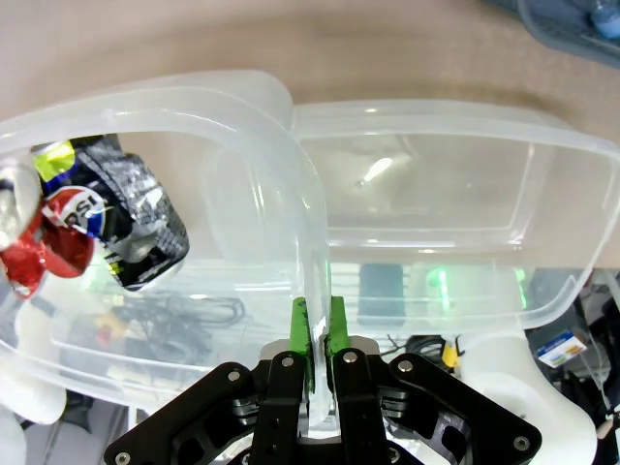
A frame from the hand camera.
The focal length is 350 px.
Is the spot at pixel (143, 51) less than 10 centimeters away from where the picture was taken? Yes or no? no
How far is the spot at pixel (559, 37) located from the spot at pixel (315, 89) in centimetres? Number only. 22.2
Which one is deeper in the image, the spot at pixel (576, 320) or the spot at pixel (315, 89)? spot at pixel (576, 320)
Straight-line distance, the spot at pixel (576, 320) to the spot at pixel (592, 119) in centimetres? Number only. 146.6
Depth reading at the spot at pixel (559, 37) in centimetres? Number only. 20.4
